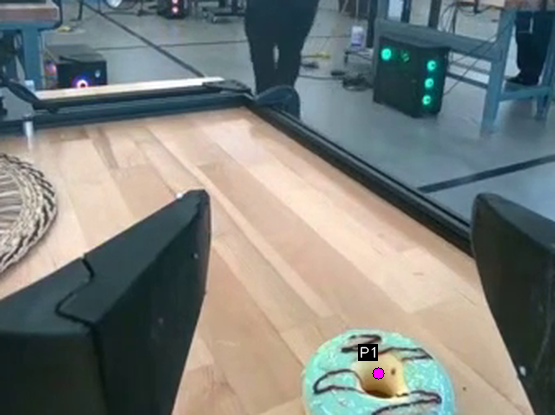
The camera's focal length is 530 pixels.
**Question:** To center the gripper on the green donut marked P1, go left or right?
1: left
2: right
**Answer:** 2: right

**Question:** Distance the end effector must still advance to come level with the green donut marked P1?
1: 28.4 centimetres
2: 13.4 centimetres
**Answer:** 2: 13.4 centimetres

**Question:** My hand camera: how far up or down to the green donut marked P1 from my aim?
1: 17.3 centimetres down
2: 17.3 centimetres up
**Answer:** 1: 17.3 centimetres down

